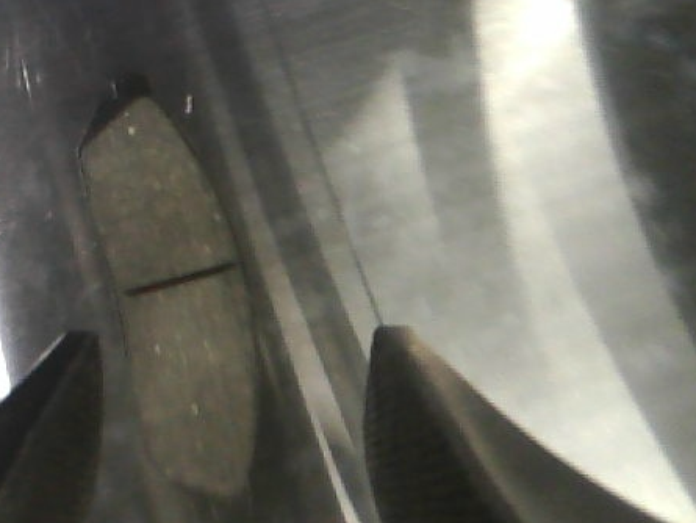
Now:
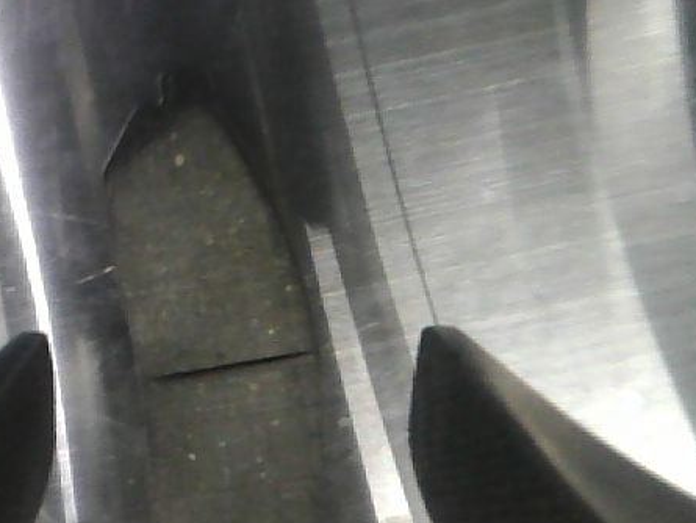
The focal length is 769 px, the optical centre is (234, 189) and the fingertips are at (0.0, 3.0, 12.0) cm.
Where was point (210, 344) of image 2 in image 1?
[164, 263]
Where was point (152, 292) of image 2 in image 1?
[119, 227]
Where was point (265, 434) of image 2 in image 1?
[209, 327]
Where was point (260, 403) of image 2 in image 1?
[204, 304]
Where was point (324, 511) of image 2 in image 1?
[261, 388]
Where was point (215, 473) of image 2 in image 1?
[175, 360]
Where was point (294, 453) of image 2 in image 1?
[233, 339]
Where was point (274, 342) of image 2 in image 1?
[210, 257]
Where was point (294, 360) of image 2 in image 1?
[226, 270]
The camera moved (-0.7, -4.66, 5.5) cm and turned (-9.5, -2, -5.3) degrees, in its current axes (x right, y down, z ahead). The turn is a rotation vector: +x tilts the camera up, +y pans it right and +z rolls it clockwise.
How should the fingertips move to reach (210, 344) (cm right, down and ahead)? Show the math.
Match in image 1: (164, 263)
Lens distortion: small
With the camera's turn undone = (164, 263) rotated by (9.5, 2, 5.3) degrees = (190, 130)
Shift in y = 130 - 344 = -214 px
Pixels from centre = 130 - 189 = -59 px
Depth = (focal length * move down - pixels from centre * move ahead) / shift = (769 * (-4.66) - (-59) * 5.5) / (-214) = (-3583.54 - (-324.5)) / (-214) = -3259.04 / (-214) = 15.2 cm
Right of the camera = (x - centre x) * depth / focal length = (210 - 234) * 15.2 / 769 = -0.5 cm
Down from the camera = (y - centre y) * depth / focal length = (344 - 189) * 15.2 / 769 = 3.1 cm
From the fingertips = (right, down, depth) - fingertips = (-0.5, 3.1, 15.2) - (0.0, 3.0, 12.0) = (-0.5, 0.1, 3.2) cm
Between the fingers? no
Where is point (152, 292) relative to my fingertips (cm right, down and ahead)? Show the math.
Match in image 1: (119, 227)
Lens distortion: small
With the camera's turn undone = (119, 227) rotated by (9.5, 2, 5.3) degrees = (149, 90)
Shift in y = 90 - 292 = -202 px
Pixels from centre = 90 - 189 = -99 px
Depth = (focal length * move down - pixels from centre * move ahead) / shift = (769 * (-4.66) - (-99) * 5.5) / (-202) = (-3583.54 - (-544.5)) / (-202) = -3039.04 / (-202) = 15.0 cm
Right of the camera = (x - centre x) * depth / focal length = (152 - 234) * 15.0 / 769 = -1.6 cm
Down from the camera = (y - centre y) * depth / focal length = (292 - 189) * 15.0 / 769 = 2.0 cm
From the fingertips = (right, down, depth) - fingertips = (-1.6, 2.0, 15.0) - (0.0, 3.0, 12.0) = (-1.6, -1.0, 3.0) cm
Between the fingers? no
